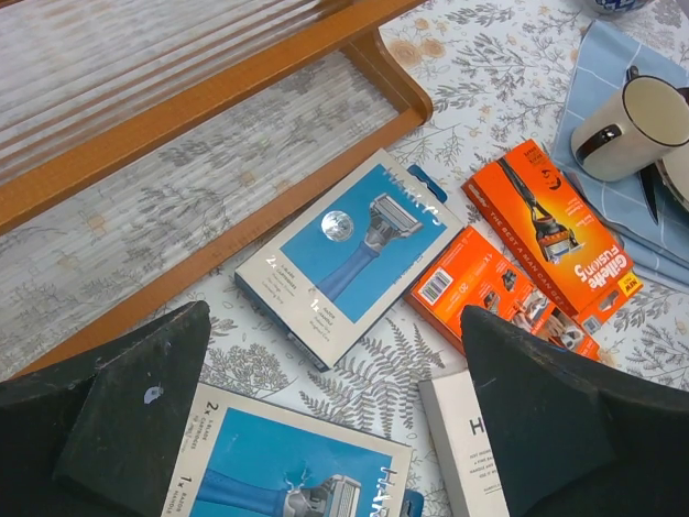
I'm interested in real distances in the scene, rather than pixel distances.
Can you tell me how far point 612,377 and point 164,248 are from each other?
364 mm

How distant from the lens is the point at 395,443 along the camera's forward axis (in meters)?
0.336

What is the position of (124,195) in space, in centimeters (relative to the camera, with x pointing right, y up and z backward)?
(-19.8, 5.7, -38.5)

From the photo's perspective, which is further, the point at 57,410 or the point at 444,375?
the point at 444,375

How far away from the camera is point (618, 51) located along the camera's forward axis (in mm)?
595

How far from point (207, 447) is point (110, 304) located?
0.145m

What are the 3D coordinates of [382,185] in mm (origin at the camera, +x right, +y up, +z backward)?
(36, 69, -409)

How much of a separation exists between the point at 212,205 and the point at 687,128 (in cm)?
49.4

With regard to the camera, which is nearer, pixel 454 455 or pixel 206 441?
pixel 206 441

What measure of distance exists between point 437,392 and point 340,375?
0.274ft

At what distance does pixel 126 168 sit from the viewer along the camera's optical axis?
392 millimetres

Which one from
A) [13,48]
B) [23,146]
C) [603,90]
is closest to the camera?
[23,146]

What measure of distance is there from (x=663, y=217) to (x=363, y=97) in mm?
386

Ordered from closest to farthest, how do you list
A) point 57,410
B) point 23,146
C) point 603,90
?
point 57,410 < point 23,146 < point 603,90

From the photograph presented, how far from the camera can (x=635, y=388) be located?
0.078m

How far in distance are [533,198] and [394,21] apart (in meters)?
0.276

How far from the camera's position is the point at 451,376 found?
36.5 cm

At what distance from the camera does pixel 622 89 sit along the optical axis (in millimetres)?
455

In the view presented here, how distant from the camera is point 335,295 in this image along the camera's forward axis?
363 mm

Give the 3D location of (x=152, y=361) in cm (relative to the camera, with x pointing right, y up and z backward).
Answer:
(-4.7, -2.5, -10.5)

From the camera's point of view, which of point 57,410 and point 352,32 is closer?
point 57,410

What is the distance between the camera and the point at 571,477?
8.0cm

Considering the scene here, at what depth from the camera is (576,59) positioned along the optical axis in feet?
1.910
